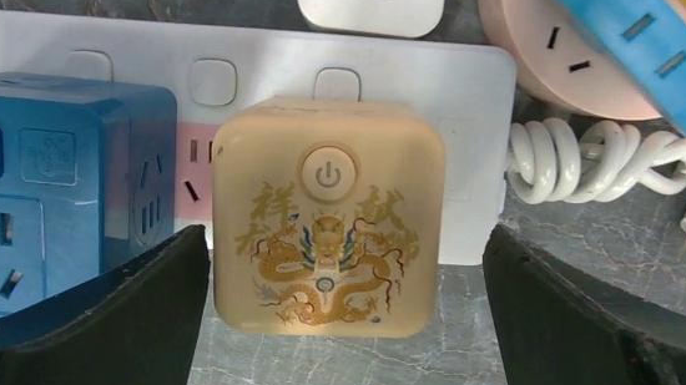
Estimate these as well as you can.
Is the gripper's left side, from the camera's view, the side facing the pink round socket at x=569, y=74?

no

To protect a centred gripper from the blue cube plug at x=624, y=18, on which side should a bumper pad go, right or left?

right

